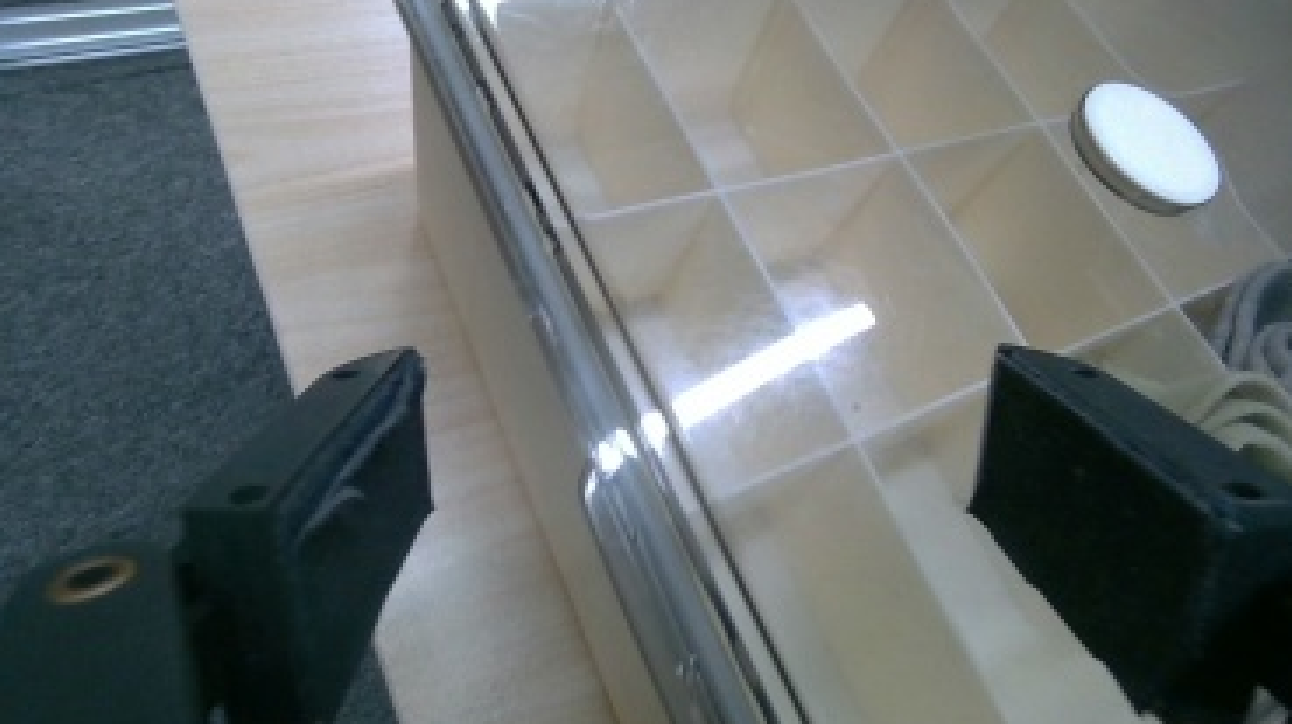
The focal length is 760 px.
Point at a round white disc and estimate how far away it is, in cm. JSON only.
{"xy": [1143, 145], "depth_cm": 16.7}
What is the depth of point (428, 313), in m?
0.197
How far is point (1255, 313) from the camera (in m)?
0.208
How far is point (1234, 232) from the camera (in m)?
0.230
